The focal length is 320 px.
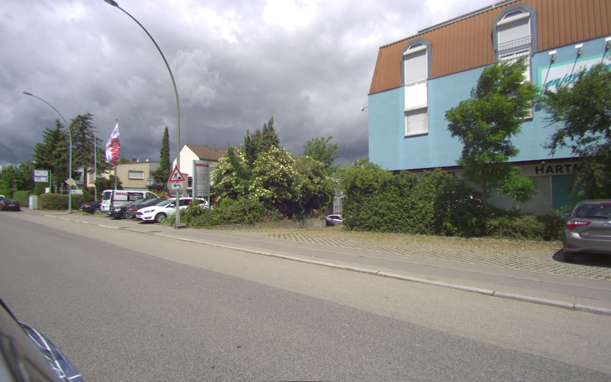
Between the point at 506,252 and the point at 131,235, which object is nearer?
the point at 506,252

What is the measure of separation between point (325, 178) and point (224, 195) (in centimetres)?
732

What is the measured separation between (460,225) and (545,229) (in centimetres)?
287

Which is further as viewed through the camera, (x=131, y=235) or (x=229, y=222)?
(x=229, y=222)

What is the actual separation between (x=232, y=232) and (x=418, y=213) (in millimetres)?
8481

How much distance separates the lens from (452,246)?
32.2 ft

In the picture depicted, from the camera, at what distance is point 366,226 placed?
16511 millimetres

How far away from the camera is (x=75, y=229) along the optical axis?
1565 cm

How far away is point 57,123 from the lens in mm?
45110

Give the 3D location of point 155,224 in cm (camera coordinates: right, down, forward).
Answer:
(-801, 183, 1750)

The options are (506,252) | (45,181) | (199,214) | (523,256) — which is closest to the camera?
(523,256)

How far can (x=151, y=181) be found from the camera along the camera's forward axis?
1942 inches

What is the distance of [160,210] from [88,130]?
3250cm

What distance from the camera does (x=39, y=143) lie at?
4468 cm

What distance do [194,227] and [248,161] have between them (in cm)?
907

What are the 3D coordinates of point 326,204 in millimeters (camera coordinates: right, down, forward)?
(1878, 1021, 22643)

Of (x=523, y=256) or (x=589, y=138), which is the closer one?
(x=523, y=256)

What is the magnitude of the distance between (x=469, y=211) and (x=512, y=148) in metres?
2.81

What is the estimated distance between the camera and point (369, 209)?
1631 centimetres

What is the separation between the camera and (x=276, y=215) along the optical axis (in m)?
18.8

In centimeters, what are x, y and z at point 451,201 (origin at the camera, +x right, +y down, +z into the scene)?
(654, 51, 1382)

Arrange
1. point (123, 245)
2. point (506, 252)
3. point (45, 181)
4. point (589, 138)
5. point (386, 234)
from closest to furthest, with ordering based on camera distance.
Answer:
point (506, 252), point (123, 245), point (589, 138), point (386, 234), point (45, 181)

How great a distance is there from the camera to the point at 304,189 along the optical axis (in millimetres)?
20505
